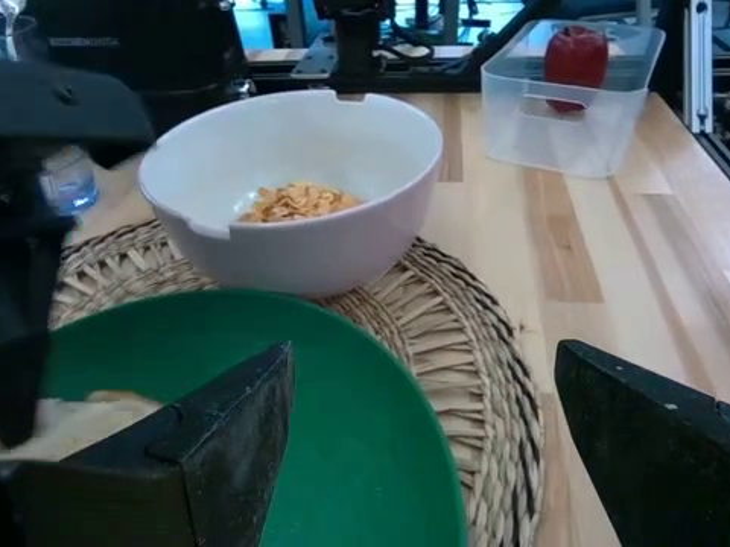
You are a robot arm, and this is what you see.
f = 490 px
> Where is the plate at pixel (x=330, y=426) vertically relative to where my hand is pointing, in the wrist camera image?
Down 97 mm.
> Robot self-check: advance 200 mm in gripper direction; still short of the plate at pixel (x=330, y=426)?
Nope.
> Lateral shift needed to align the end effector with the plate at pixel (x=330, y=426)?
Left 35 mm.
